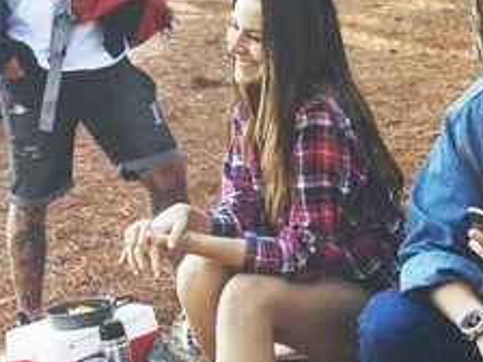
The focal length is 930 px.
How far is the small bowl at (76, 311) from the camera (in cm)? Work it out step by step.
Endpoints: (45, 317), (116, 307)
Real size ≈ 25.1 cm
Size in pixels = √((116 - 45)² + (317 - 307)²) = 72 px
Depth = focal length · real size / size in pixels = 930 · 25.1 / 72 = 324.2 cm
